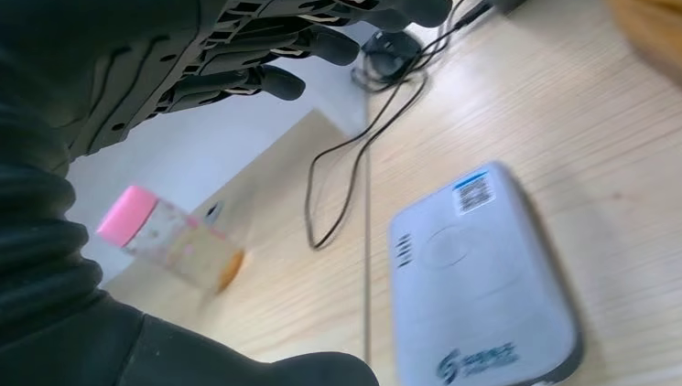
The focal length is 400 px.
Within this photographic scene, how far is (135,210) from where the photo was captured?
1.337 feet

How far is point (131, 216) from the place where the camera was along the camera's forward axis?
1.328 feet

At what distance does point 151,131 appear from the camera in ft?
2.123

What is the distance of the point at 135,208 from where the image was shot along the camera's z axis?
408 mm

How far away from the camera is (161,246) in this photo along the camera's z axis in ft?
1.374
